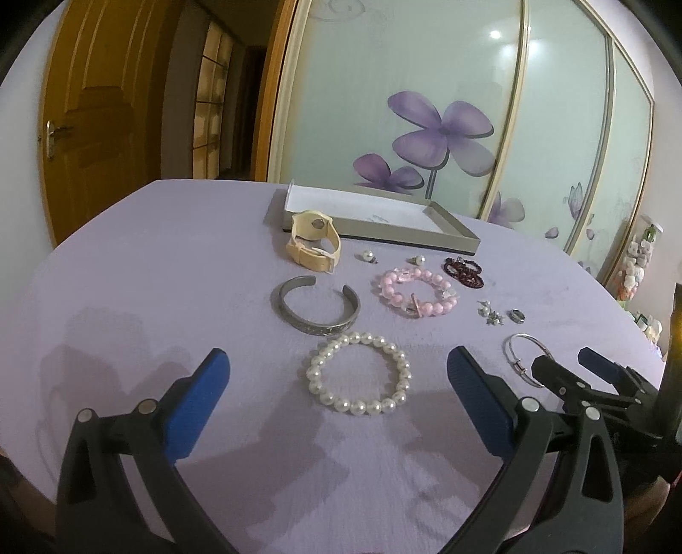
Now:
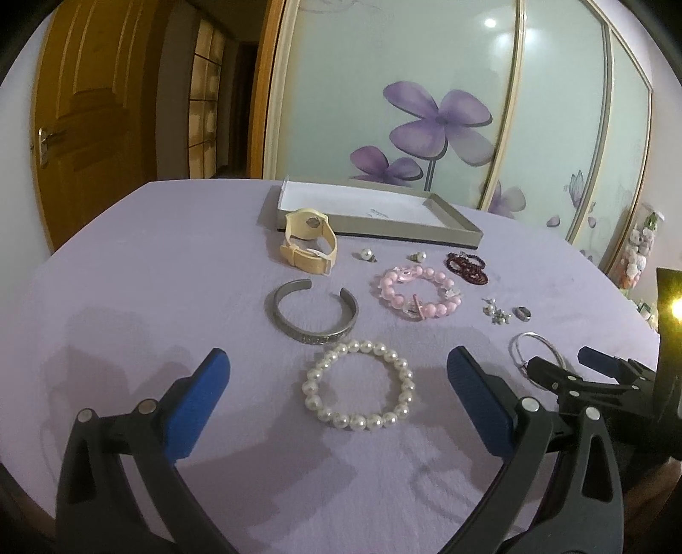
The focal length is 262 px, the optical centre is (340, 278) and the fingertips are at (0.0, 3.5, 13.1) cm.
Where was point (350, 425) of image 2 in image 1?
[350, 409]
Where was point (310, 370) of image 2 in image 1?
[314, 357]
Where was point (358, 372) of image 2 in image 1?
[359, 361]
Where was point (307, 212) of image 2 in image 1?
[313, 214]
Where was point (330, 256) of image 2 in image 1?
[334, 255]
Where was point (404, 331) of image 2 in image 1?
[402, 327]
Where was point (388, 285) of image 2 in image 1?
[388, 284]
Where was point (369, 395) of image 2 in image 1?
[369, 382]
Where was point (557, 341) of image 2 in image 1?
[550, 344]
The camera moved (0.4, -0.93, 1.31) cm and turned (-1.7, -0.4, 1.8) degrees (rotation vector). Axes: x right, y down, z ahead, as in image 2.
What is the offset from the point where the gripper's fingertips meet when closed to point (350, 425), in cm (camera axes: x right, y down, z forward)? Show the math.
In image 1: (350, 409)
Lens distortion: too large to triangulate
Depth ≈ 12.9 cm
Right of the camera ≈ 0.5 cm
Down from the camera ≈ 8.1 cm
Offset = (right, down, depth) - fingertips = (0.5, 8.1, 12.9) - (0.0, 3.5, 13.1) = (0.5, 4.6, -0.2) cm
Between the fingers? no
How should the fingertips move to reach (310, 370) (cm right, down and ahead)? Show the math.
In image 1: (314, 357)
Lens distortion: small
Corrected for the turn = (314, 357) rotated by (1.7, 0.4, -1.8) degrees = (318, 349)
Disparity in y = 349 - 370 = -21 px
Pixels from centre = 349 - 278 = 71 px
Depth = (focal length · move down - pixels from centre · move ahead) / disparity = (262 · (-0.93) - 71 · 1.31) / (-21) = (-243.66 - 93.01) / (-21) = -336.67 / (-21) = 16.0 cm
Right of the camera ≈ -1.9 cm
Down from the camera ≈ 5.9 cm
Offset = (right, down, depth) - fingertips = (-1.9, 5.9, 16.0) - (0.0, 3.5, 13.1) = (-1.9, 2.4, 2.9) cm
Between the fingers? no
